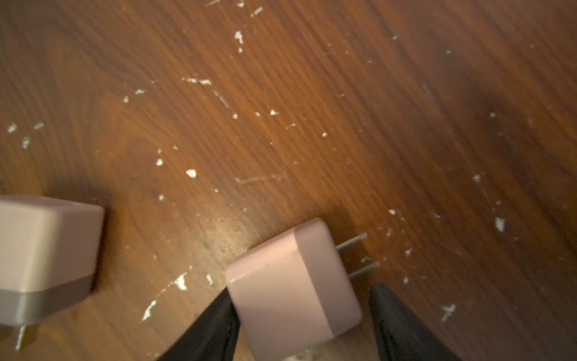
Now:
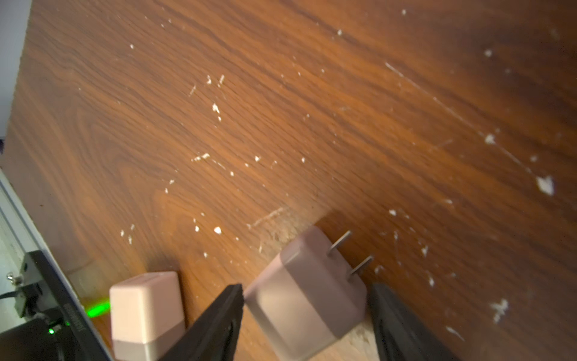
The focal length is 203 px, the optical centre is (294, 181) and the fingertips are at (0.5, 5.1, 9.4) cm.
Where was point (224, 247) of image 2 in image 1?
[194, 196]
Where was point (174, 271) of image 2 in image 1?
[100, 206]
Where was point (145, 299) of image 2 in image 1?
[47, 231]
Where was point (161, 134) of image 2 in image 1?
[145, 29]
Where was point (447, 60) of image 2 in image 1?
[466, 106]
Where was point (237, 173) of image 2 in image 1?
[242, 118]
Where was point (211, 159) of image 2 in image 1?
[211, 89]
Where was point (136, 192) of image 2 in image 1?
[71, 83]
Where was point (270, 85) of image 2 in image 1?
[313, 47]
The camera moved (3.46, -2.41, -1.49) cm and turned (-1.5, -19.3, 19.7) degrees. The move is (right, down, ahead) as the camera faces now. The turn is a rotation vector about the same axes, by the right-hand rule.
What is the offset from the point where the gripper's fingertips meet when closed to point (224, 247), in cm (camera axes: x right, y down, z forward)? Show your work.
Match in image 1: (194, 196)
Lens distortion: small
Corrected for the turn = (194, 196) rotated by (1.5, 19.3, -19.7) degrees = (277, 208)
Disparity in x = 277 - 224 = 53 px
Pixels from centre = 277 - 294 = -17 px
Depth = (focal length · move right - pixels from centre · move ahead) / disparity = (203 · 3.46 - (-17) · (-1.49)) / 53 = (702.38 - 25.33) / 53 = 677.05 / 53 = 12.8 cm
Right of the camera ≈ -4.4 cm
Down from the camera ≈ 3.9 cm
From the fingertips = (right, down, depth) - fingertips = (-4.4, 3.9, 12.8) - (0.5, 5.1, 9.4) = (-4.9, -1.2, 3.4) cm
Between the fingers? no
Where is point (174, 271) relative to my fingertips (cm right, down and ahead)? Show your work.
Match in image 1: (100, 206)
Lens distortion: small
Corrected for the turn = (100, 206) rotated by (1.5, 19.3, -19.7) degrees = (215, 237)
Disparity in x = 215 - 174 = 41 px
Pixels from centre = 215 - 294 = -79 px
Depth = (focal length · move right - pixels from centre · move ahead) / disparity = (203 · 3.46 - (-79) · (-1.49)) / 41 = (702.38 - 117.71) / 41 = 584.67 / 41 = 14.3 cm
Right of the camera ≈ -8.6 cm
Down from the camera ≈ 5.9 cm
From the fingertips = (right, down, depth) - fingertips = (-8.6, 5.9, 14.3) - (0.5, 5.1, 9.4) = (-9.1, 0.8, 4.9) cm
Between the fingers? no
